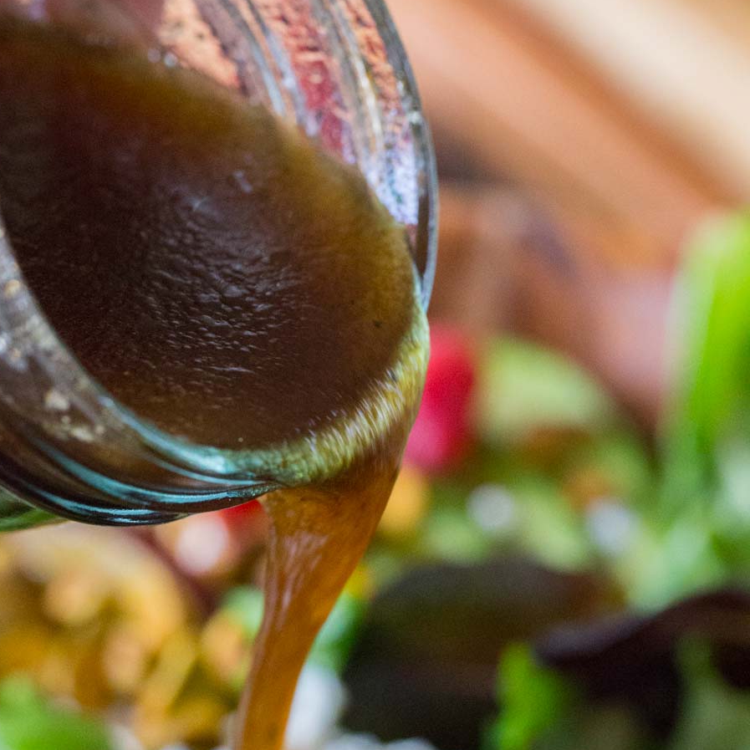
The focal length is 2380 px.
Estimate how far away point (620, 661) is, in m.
0.31
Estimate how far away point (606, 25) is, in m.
0.43
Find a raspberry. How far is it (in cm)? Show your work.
Position in the image: (445, 404)
Edges: (435, 471), (454, 329)
Span in pixels = √((454 − 435)² + (471 − 329)²) = 143 px
Actual span ≈ 2.2 cm
Distance from the camera = focal length × actual span / span in pixels = 2380 × 2.2 / 143 = 36.6 cm
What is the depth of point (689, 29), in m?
0.42
